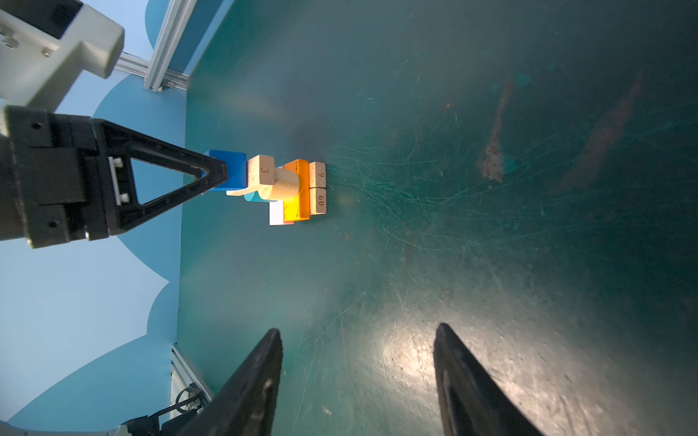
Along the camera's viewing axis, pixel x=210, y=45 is 57 cm out.
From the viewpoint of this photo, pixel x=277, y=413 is 30 cm away.
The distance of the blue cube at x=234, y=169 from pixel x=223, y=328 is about 36 cm.
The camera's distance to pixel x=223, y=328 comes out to 44 cm.
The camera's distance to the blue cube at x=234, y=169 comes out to 21 cm.
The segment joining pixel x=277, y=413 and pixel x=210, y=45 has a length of 69 cm.
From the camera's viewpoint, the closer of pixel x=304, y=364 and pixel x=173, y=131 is pixel x=304, y=364.
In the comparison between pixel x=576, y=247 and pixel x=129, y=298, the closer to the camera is pixel x=576, y=247.
